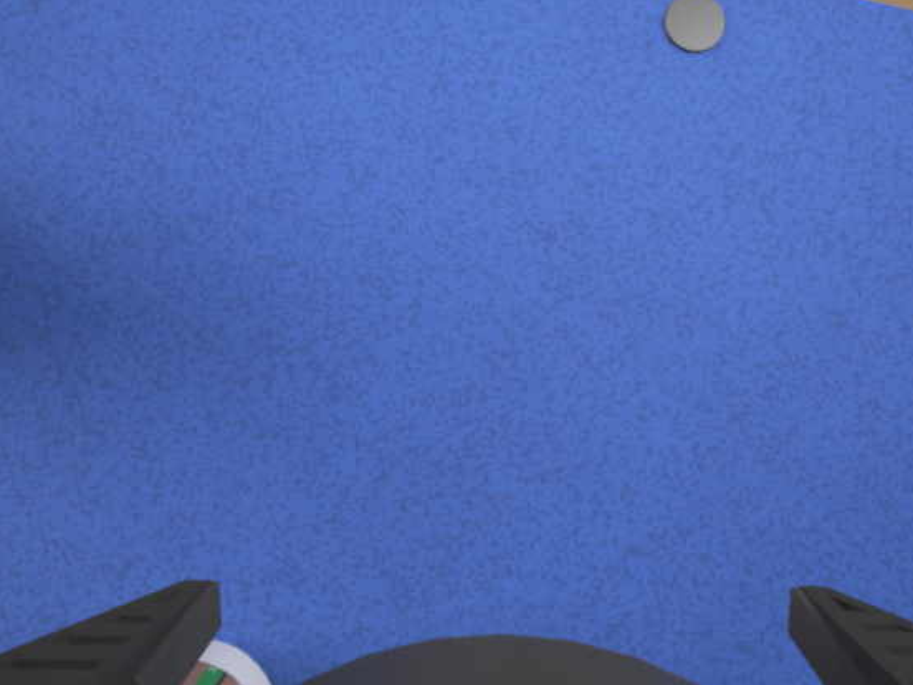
Are the gripper fingertips closer than 8 in to the spot at (531, 373)?
Answer:
Yes.
How far must the end effector travel sideways and vertically to aim directly at the spot at (222, 376)? Answer in a sentence.
Answer:
To face the spot at (222, 376) head-on, the hand should translate 4.2 in left and 0.5 in up.
Current distance from fingertips to the coin at (693, 22)? Answer in a sentence.
Answer:
Measured at the fingertips, my distance to the coin at (693, 22) is 9.2 in.
Give the end-effector-frame move to the spot at (28, 379), all three parts. Answer in a sentence.
Answer:
Relative to the jaws and in their own frame, the spot at (28, 379) is 7.0 in left, 0.5 in up and 4.6 in forward.
Moving forward 10 in along where it's aimed, does the hand stay short of the spot at (222, 376)?
Answer:
No.
